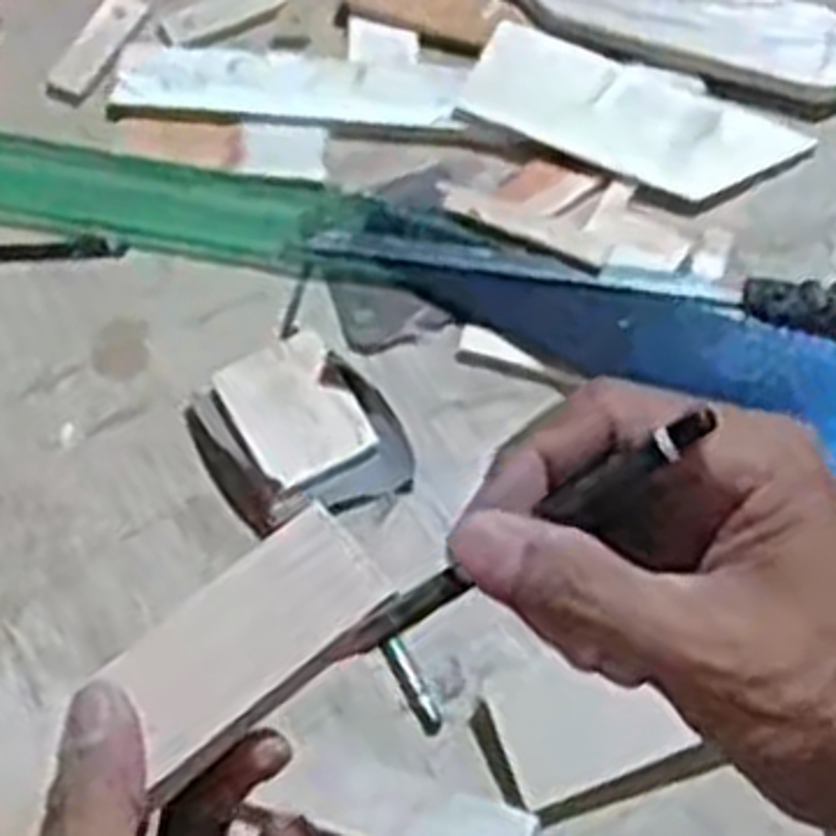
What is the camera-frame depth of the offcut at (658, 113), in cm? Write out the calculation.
Edge pixels: (475, 63), (769, 174)
True span across the line of sight ≈ 16.2 cm
Span in the image = sqrt((769 - 475)^2 + (174 - 63)^2) = 314 px
Focal length ≈ 1700 px
Depth = focal length * true span / span in the image = 1700 * 16.2 / 314 = 87.7 cm
